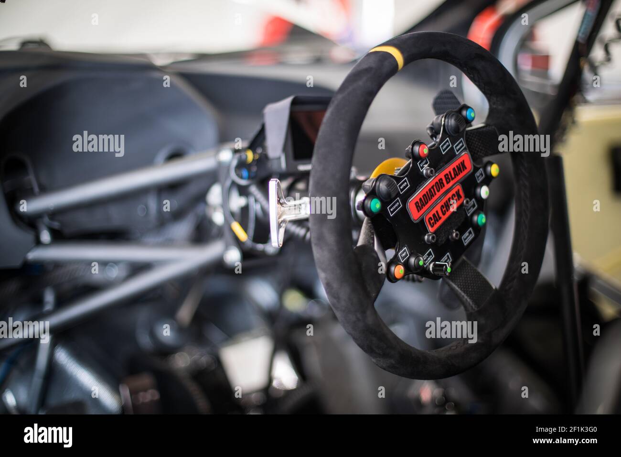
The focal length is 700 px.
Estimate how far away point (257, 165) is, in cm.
85.3
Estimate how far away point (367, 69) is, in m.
0.632
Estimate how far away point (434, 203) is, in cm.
69.1
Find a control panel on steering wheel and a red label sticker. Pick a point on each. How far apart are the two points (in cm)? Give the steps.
Control panel on steering wheel: at (430, 200), depth ~ 68.5 cm
Red label sticker: at (438, 186), depth ~ 69.1 cm
Offset across the image ~ 1.7 cm
Depth offset = 69.1 - 68.5 = 0.6 cm
Straight-line distance = sqrt(offset across the image**2 + depth offset**2) = sqrt(1.7**2 + 0.6**2) = 1.8 cm
